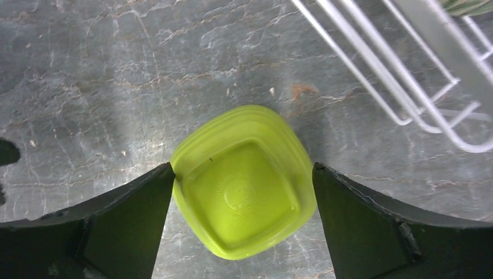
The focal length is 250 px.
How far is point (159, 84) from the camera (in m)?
0.190
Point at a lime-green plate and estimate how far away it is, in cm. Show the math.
Position in the image: (243, 194)
Edges: (207, 123), (280, 240)
Size in pixels = sqrt((280 - 207)**2 + (240 - 123)**2) = 138 px
Physical size ~ 9.1 cm
Depth = focal length * physical size / size in pixels = 250 * 9.1 / 138 = 16.5 cm
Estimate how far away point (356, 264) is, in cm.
8.9
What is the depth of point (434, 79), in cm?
18.5
